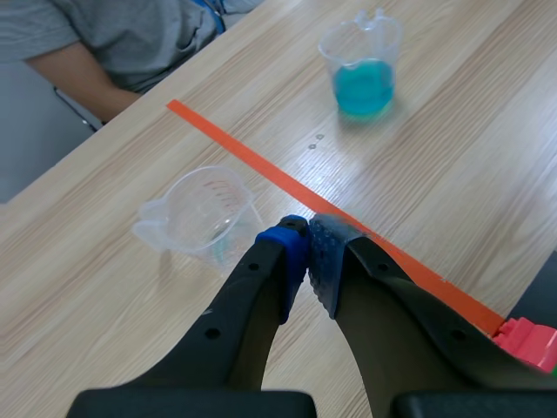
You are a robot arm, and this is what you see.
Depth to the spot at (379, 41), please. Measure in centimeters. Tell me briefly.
The spot at (379, 41) lies at roughly 42.5 centimeters from the camera.
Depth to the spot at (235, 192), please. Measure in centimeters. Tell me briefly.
The spot at (235, 192) lies at roughly 35.3 centimeters from the camera.
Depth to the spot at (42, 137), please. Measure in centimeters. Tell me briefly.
The spot at (42, 137) lies at roughly 87.5 centimeters from the camera.
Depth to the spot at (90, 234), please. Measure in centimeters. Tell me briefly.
The spot at (90, 234) lies at roughly 45.3 centimeters from the camera.
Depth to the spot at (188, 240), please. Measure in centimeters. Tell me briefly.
The spot at (188, 240) lies at roughly 36.8 centimeters from the camera.
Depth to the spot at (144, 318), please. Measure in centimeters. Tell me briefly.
The spot at (144, 318) lies at roughly 37.5 centimeters from the camera.
